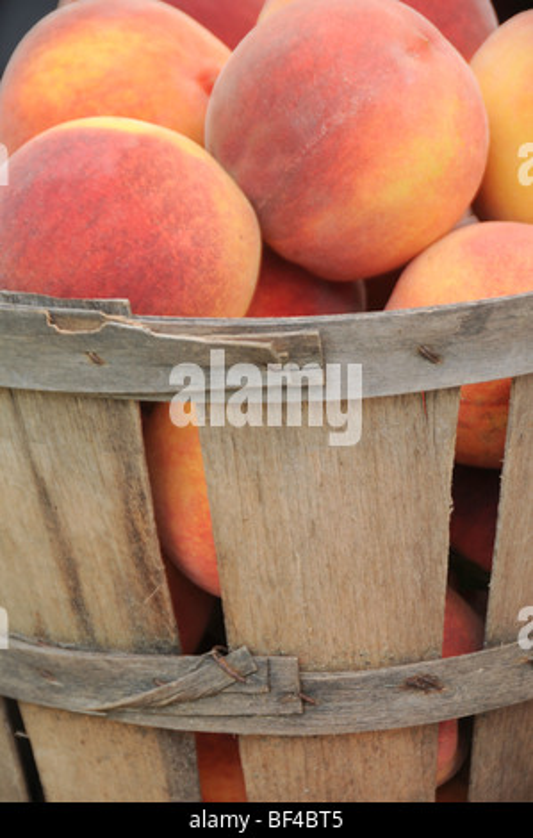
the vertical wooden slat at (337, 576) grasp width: 61 mm
